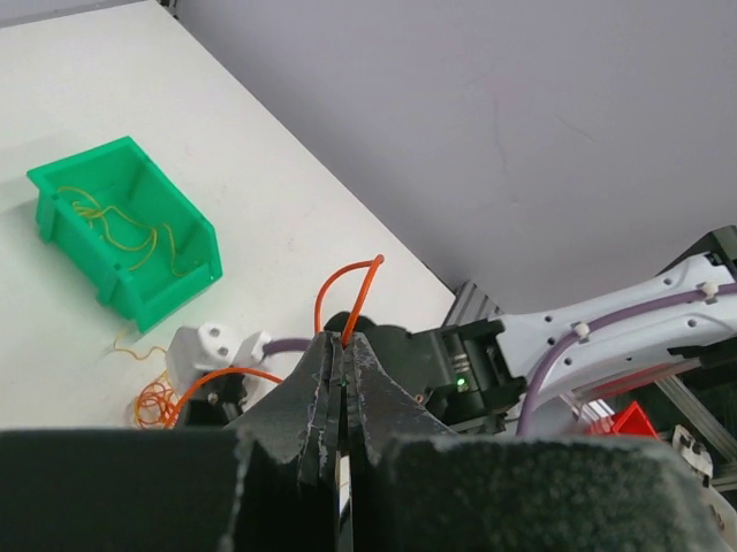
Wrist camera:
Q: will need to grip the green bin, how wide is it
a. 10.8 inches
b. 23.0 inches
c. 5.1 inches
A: c
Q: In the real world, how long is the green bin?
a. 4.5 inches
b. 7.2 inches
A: b
